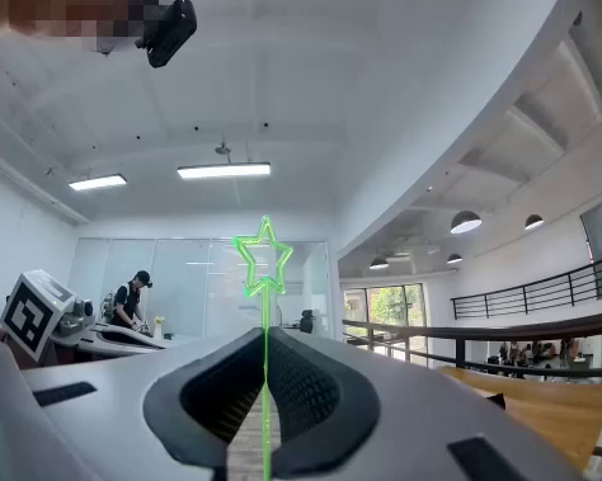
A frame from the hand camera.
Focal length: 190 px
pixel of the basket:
no basket visible
pixel of the star:
(263,256)
